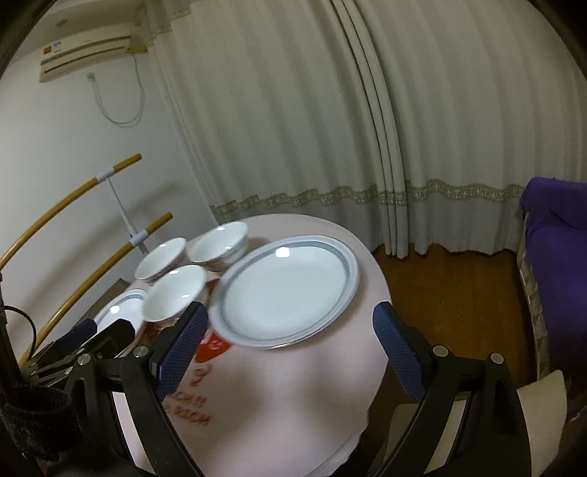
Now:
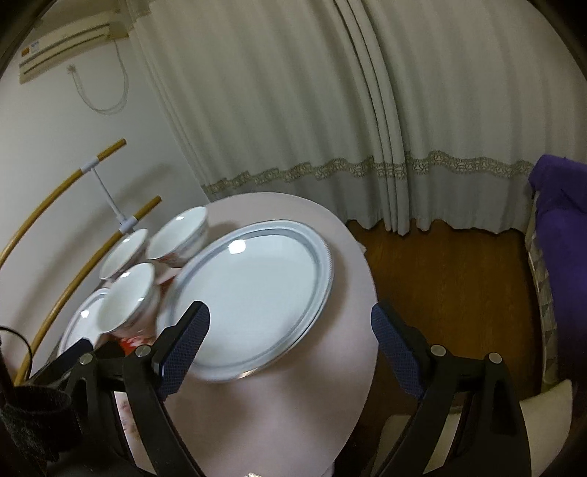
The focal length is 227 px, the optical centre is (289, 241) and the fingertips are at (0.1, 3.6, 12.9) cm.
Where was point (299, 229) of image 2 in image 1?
[331, 242]
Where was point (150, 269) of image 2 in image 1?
[201, 270]
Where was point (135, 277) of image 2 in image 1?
[181, 277]
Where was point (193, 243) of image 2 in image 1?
[238, 250]
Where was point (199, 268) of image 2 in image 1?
[242, 271]
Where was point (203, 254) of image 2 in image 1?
[245, 260]
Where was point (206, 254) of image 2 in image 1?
[249, 260]
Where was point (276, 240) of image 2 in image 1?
[311, 250]
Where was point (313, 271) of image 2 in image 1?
[343, 275]
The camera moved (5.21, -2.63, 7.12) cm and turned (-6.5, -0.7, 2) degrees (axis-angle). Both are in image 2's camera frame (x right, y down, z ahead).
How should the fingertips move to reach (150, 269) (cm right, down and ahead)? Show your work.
Match in image 1: (201, 270)
Lens distortion: too large to triangulate
Depth by eye ≈ 24.6 cm
Right of the camera ≈ -17.5 cm
Down from the camera ≈ 3.5 cm
From the fingertips = (right, down, depth) − fingertips = (-17.5, 3.5, 24.6) − (0.1, 3.6, 12.9) = (-17.6, -0.1, 11.7) cm
Between the fingers? no
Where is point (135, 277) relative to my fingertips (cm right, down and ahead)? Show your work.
Match in image 1: (181, 277)
Lens distortion: too large to triangulate
Depth by eye ≈ 26.7 cm
Right of the camera ≈ -22.1 cm
Down from the camera ≈ 5.1 cm
From the fingertips = (right, down, depth) − fingertips = (-22.1, 5.1, 26.7) − (0.1, 3.6, 12.9) = (-22.2, 1.5, 13.8) cm
Between the fingers? no
